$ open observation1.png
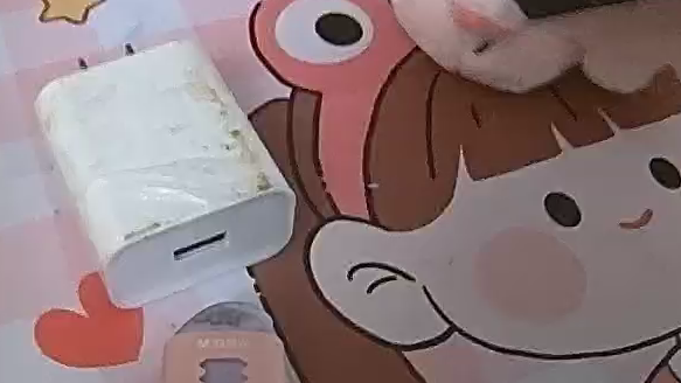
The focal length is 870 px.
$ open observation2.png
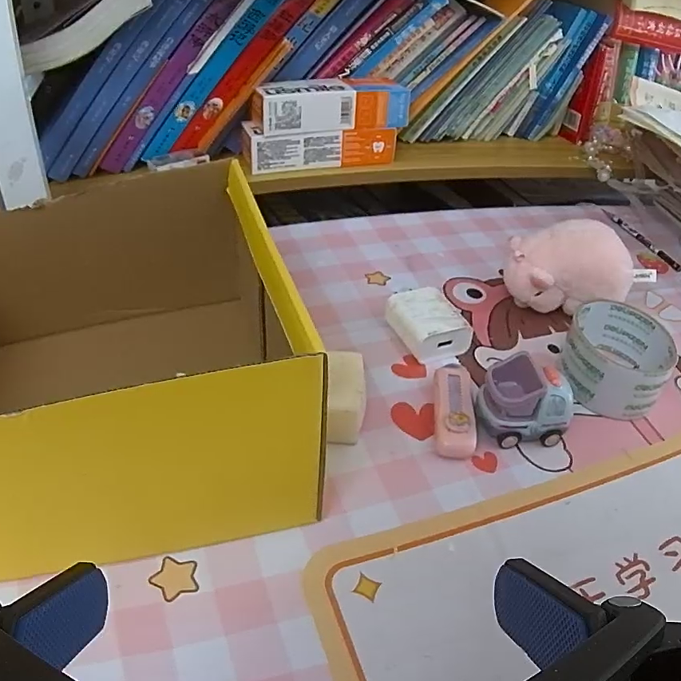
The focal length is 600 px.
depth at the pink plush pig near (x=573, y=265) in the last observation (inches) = 16.0
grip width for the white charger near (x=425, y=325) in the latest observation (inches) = 2.4
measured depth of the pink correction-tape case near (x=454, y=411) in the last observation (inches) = 13.9
